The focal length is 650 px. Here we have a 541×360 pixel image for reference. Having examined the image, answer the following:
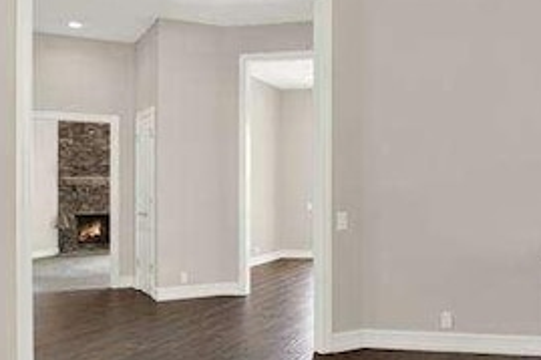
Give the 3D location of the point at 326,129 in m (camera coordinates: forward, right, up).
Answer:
(4.73, 0.43, 0.37)

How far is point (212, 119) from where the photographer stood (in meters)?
7.86

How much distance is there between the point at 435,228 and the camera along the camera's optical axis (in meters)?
4.67

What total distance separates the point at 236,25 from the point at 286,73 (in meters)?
2.64

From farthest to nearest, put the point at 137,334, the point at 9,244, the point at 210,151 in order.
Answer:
the point at 210,151 → the point at 137,334 → the point at 9,244

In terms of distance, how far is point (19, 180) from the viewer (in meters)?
3.98

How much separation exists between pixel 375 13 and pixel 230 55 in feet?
10.9

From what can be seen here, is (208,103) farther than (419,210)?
Yes

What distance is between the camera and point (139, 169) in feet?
27.4

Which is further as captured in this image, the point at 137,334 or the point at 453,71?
the point at 137,334

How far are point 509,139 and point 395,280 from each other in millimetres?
1352

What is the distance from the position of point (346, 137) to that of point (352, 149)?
0.10m

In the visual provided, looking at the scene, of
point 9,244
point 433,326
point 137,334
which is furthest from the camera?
point 137,334

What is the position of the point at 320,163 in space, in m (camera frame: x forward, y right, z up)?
(4.79, 0.39, 0.12)

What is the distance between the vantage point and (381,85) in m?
4.83

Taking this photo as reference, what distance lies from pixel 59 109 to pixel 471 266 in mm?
5799

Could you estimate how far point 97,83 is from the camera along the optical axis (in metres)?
8.68

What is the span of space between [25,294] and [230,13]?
14.4ft

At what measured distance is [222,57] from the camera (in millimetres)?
7925

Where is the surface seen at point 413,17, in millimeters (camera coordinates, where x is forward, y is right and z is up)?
(4751, 1079, 1221)

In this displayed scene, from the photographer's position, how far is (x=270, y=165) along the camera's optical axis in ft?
38.3

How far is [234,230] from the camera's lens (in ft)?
25.7

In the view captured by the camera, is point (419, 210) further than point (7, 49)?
Yes
